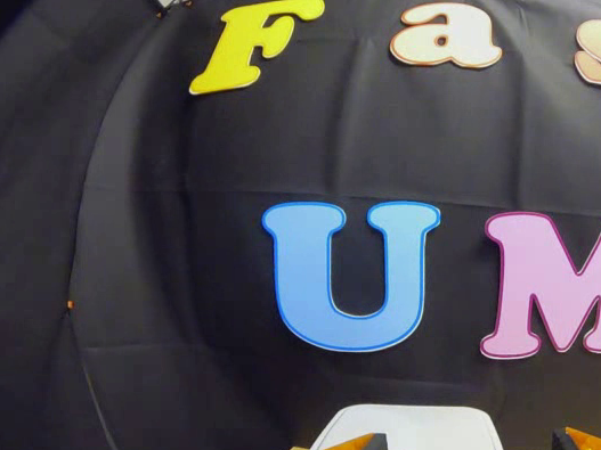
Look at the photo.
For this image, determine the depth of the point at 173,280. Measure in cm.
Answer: 80.6 centimetres
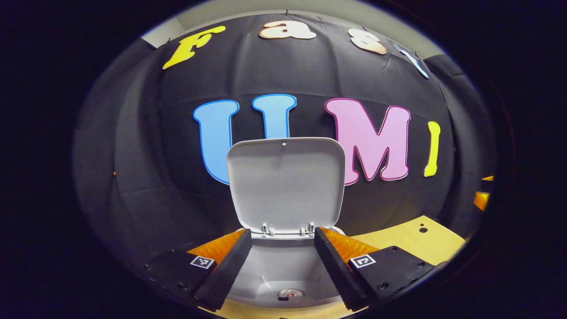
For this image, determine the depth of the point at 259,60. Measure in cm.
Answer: 36.1 centimetres
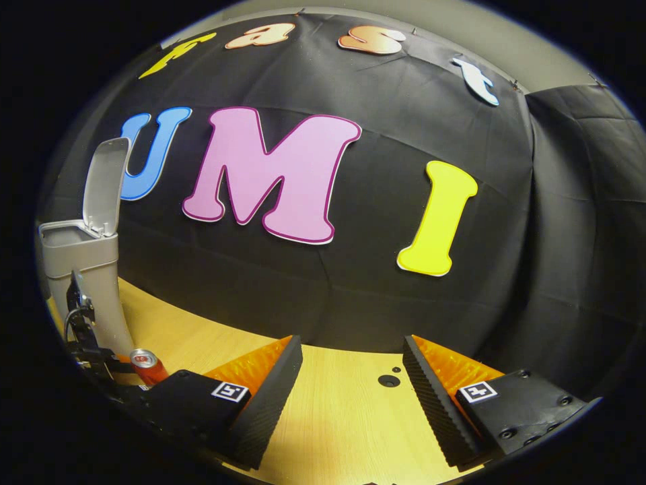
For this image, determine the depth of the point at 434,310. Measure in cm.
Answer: 52.2 centimetres
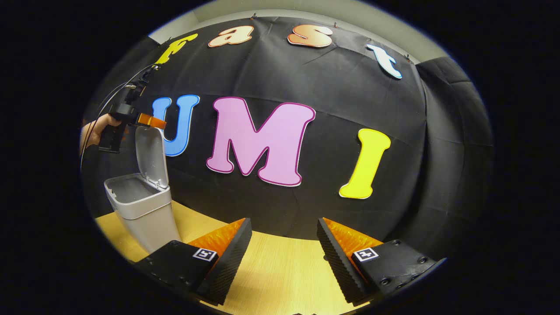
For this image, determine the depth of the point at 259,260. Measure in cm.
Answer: 41.3 centimetres
